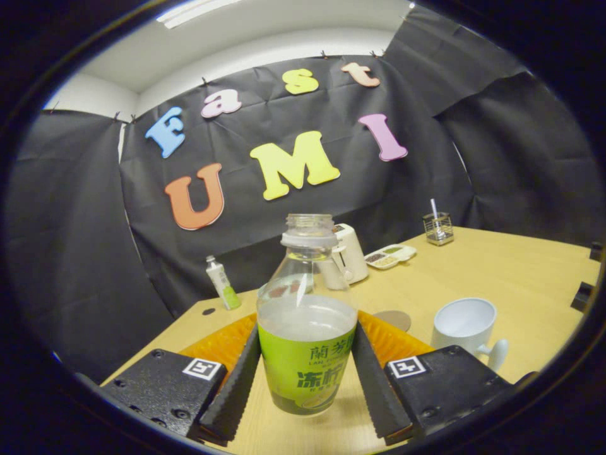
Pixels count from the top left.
From the viewpoint of this photo, the spot at (x=384, y=303) is 0.350 m away.
Of the pair the spot at (x=296, y=82) and the spot at (x=360, y=260), the one farther out is the spot at (x=296, y=82).
By my estimate, the spot at (x=404, y=116) is 0.835 m from the camera.
The spot at (x=141, y=177) appears at a camera distance of 0.760 m.
